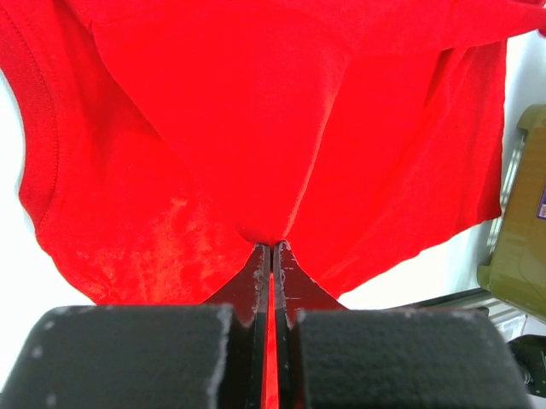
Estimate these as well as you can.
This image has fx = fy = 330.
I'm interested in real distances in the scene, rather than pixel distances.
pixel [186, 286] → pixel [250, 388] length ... 24.4 centimeters
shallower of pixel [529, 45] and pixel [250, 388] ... pixel [250, 388]
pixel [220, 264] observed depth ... 30.7 centimeters
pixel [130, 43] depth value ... 22.2 centimeters
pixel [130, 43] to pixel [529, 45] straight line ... 58.4 centimeters
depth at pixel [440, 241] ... 49.3 centimeters
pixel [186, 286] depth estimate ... 29.4 centimeters
